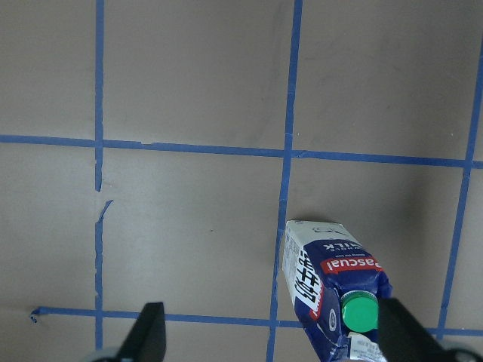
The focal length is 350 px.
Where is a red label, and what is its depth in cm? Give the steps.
Location: (334, 265)
Edge pixels: (321, 266), (377, 263)
Apparent size = √((377 − 321)² + (266 − 263)²) = 56 px
Actual size ≈ 4.9 cm
Depth = focal length × actual size ÷ apparent size = 350 × 4.9 ÷ 56 = 30.6 cm
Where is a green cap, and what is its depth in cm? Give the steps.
Location: (359, 303)
Edge pixels: (359, 291), (359, 332)
Apparent size = 332 − 291 = 41 px
Actual size ≈ 3.3 cm
Depth = focal length × actual size ÷ apparent size = 350 × 3.3 ÷ 41 = 28.2 cm
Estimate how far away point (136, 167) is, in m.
0.457
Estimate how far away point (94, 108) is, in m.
0.445
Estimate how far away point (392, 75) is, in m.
0.439
